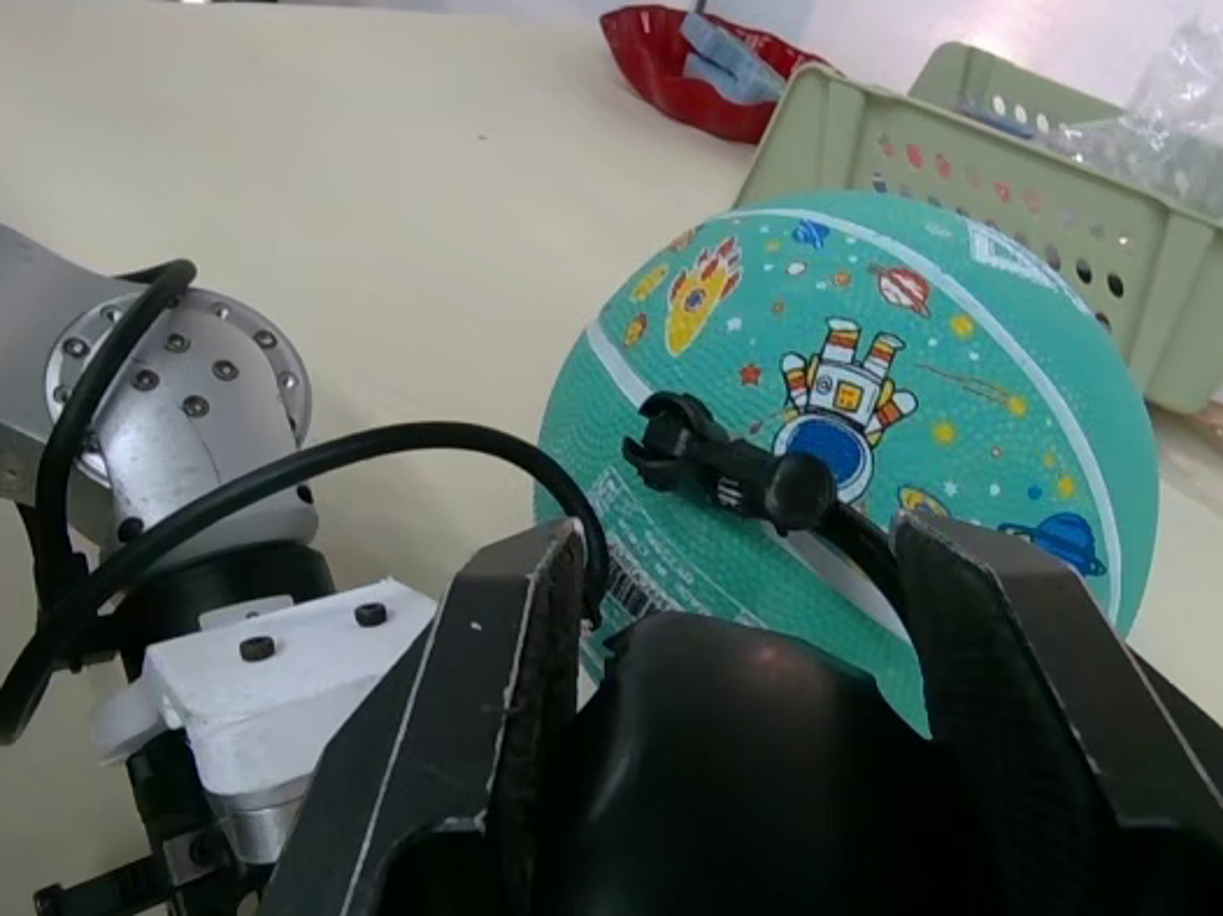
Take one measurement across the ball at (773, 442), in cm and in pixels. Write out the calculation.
True size ≈ 16.0 cm
Endpoints: (547, 408), (1156, 500)
Size in pixels = √((1156 − 547)² + (500 − 408)²) = 616 px
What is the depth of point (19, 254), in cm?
21.1
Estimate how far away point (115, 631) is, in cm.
19.5
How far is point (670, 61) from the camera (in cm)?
77.5
